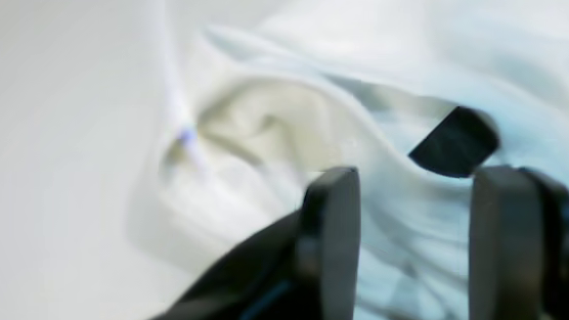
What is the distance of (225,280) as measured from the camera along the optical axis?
0.089m

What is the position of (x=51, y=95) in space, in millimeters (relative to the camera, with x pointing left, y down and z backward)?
(82, -22, -238)

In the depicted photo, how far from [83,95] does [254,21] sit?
0.227 ft

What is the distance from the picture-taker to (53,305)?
0.226 meters

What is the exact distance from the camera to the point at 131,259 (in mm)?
229

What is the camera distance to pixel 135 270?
22.8cm

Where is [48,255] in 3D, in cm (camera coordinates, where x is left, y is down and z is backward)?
(8.2, 3.6, -22.9)

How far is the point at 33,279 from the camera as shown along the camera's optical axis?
0.746 ft

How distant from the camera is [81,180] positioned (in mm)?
235

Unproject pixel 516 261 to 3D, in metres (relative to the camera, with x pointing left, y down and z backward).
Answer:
(-0.035, 0.015, -0.079)

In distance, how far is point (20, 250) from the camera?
229 mm

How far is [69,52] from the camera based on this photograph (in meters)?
0.240

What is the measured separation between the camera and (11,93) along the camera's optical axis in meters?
0.238
